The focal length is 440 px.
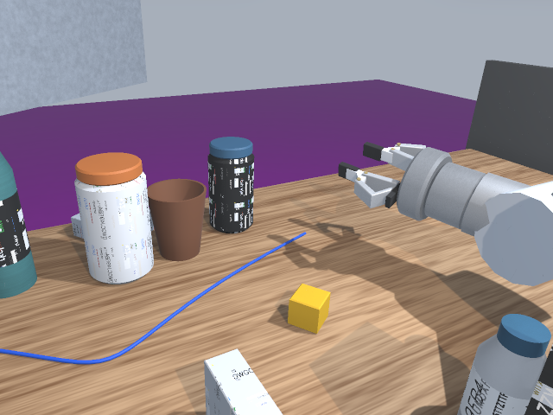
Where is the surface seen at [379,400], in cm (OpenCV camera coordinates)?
(8.7, 16.4, 37.8)

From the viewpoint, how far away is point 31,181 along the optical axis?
246.8cm

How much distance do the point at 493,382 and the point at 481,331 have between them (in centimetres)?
16.1

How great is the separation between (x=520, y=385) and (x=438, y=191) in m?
0.219

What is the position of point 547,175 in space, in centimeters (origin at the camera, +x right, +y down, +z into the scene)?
(53.6, -6.4, 90.7)

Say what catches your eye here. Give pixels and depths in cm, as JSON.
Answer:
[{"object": "cup", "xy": [177, 217], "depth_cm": 52.3}, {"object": "block", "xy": [308, 308], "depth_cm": 43.9}, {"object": "jar", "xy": [115, 217], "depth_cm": 46.5}]

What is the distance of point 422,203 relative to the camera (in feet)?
1.619

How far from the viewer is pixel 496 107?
38.62 inches

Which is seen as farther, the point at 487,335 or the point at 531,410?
the point at 487,335

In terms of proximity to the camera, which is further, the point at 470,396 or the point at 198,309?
the point at 198,309

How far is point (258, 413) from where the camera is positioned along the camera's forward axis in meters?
0.279

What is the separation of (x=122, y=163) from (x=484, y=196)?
1.246ft

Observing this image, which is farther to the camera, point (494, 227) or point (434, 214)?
point (434, 214)

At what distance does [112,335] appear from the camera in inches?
16.94

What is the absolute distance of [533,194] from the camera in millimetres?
416

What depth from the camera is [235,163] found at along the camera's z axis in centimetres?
58.1

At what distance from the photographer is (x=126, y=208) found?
46.8cm

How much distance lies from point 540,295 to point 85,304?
0.521m
